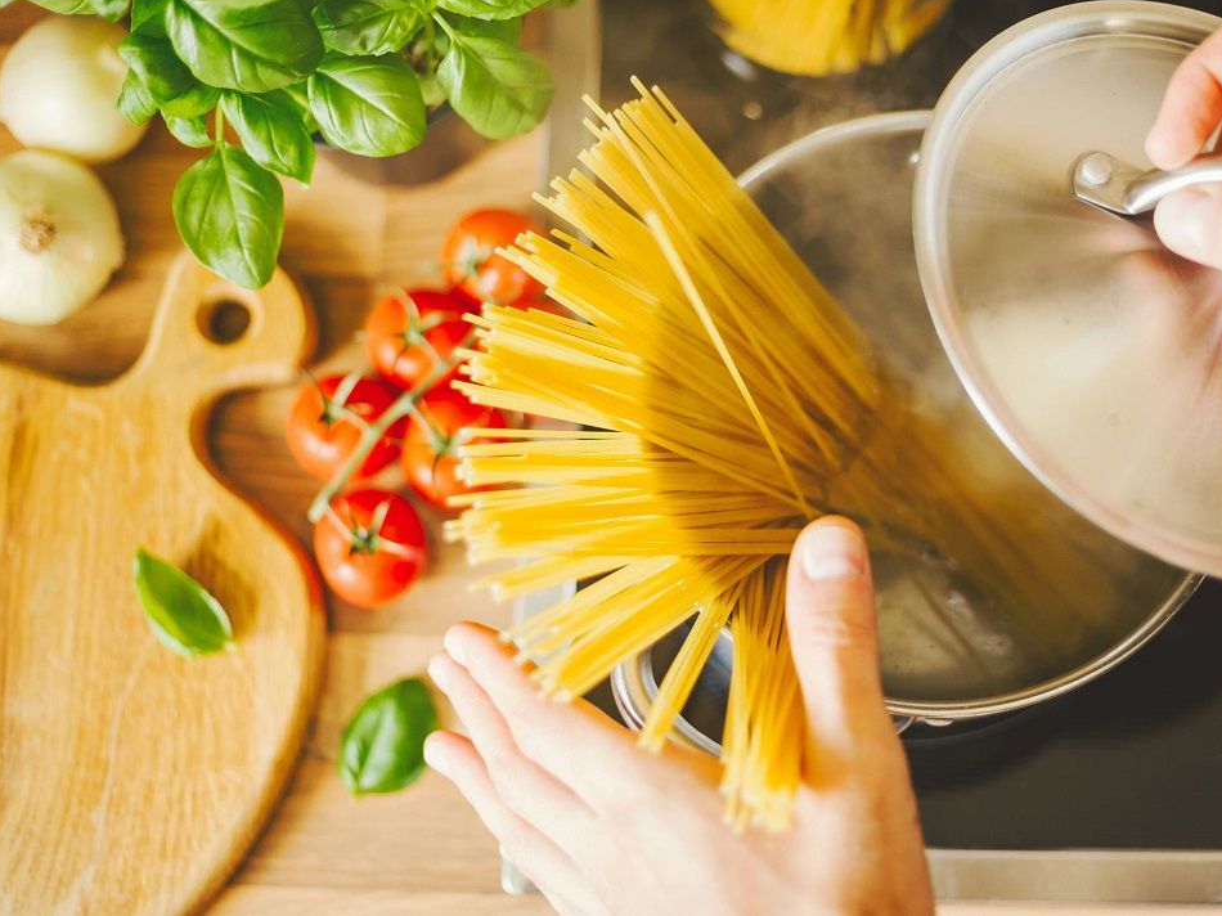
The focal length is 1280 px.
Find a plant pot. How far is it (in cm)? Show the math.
Pixel: (418, 157)
Edges: (338, 169), (486, 139)
Size in the image = sqrt((486 - 338)**2 + (169 - 139)**2) = 151 px
Real size ~ 5.7 cm
Depth = focal length * real size / size in the image = 1280 * 5.7 / 151 = 48.3 cm
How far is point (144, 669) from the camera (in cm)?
46.7
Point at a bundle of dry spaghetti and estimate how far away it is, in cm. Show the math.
Pixel: (691, 441)
Edges: (611, 115), (778, 825)
Size in the image = sqrt((778 - 611)**2 + (825 - 115)**2) = 729 px
Real size ~ 20.7 cm
Depth = focal length * real size / size in the image = 1280 * 20.7 / 729 = 36.3 cm
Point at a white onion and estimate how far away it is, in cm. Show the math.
Pixel: (66, 90)
Edges: (32, 26), (103, 161)
Size in the image = sqrt((103 - 32)**2 + (161 - 26)**2) = 153 px
Real size ~ 5.6 cm
Depth = focal length * real size / size in the image = 1280 * 5.6 / 153 = 46.8 cm
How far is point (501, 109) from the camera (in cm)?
40.1
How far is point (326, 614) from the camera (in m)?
0.483
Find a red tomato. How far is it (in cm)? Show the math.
Pixel: (441, 441)
Edges: (421, 495), (459, 393)
Size in the image = sqrt((459 - 421)**2 + (495 - 393)**2) = 109 px
Real size ~ 4.1 cm
Depth = focal length * real size / size in the image = 1280 * 4.1 / 109 = 48.1 cm
